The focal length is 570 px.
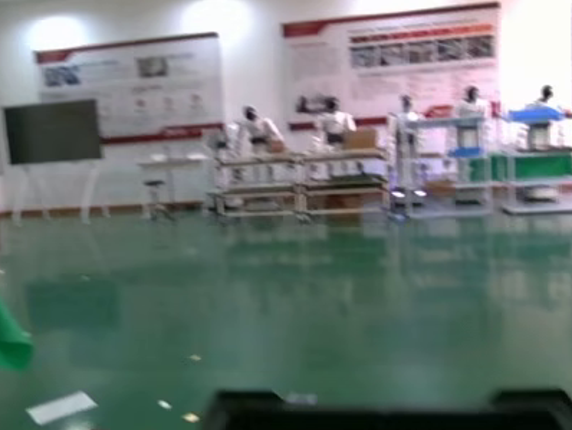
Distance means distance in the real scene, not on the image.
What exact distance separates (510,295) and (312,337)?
4.631ft

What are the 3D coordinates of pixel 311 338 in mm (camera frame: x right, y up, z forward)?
(137, -679, 3112)

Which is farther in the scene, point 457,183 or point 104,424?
point 457,183

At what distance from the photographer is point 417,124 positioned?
6638 mm

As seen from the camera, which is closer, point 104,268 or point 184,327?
point 184,327

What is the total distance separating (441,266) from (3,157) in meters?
6.20

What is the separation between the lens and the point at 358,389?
2.51 meters

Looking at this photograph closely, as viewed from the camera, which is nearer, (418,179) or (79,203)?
(418,179)

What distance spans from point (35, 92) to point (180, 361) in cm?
611.7

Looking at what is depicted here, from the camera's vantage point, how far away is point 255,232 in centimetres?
621.9

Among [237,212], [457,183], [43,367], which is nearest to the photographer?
[43,367]

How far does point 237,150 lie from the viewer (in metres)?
7.07

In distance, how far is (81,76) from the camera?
7.57 m

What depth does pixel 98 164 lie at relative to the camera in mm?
7624

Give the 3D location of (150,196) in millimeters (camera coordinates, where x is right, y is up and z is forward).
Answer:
(-1836, 252, 7585)

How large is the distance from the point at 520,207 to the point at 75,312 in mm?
4891

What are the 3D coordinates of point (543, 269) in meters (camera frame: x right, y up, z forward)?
(1.890, -0.401, 4.155)

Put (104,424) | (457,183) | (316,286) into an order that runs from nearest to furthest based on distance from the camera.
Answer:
(104,424) < (316,286) < (457,183)

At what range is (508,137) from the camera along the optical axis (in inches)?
259.46

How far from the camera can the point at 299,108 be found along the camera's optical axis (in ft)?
23.64

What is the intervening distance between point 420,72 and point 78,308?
4.97m

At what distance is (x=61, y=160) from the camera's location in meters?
7.38

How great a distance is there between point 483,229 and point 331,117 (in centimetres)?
238.3
